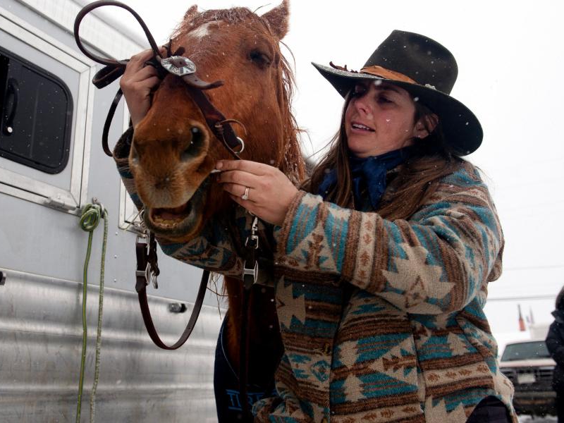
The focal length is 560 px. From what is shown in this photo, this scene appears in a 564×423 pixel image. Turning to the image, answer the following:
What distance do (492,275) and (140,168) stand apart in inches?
48.7

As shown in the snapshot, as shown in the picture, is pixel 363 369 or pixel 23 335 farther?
pixel 23 335

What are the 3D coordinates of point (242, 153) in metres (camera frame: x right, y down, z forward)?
(-0.14, -0.21, 1.99)

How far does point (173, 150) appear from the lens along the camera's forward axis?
1.54m

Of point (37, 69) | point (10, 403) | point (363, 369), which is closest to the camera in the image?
point (363, 369)

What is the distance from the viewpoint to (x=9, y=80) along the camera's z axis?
287 cm

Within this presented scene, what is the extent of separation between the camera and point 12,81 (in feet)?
9.45

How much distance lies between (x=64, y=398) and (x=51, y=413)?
9 cm

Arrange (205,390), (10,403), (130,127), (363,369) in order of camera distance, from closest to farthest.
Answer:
(363,369) → (130,127) → (10,403) → (205,390)

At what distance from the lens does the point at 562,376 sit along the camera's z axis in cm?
544

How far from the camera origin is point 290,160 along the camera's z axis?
8.76ft

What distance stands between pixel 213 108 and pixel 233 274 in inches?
29.8

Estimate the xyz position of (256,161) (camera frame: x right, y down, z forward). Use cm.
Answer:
(-10, -19, 215)

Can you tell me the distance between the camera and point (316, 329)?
1802 mm

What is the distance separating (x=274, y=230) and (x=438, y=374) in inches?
27.3

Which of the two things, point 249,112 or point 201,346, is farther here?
point 201,346

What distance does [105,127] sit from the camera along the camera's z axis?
85.4 inches

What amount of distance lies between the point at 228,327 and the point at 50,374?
34.9 inches

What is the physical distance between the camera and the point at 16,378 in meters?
2.53

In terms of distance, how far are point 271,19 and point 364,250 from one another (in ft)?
4.86

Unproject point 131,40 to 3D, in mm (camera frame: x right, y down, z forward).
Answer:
(-980, -1115, 3696)

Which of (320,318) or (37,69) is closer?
(320,318)

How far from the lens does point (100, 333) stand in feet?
9.48
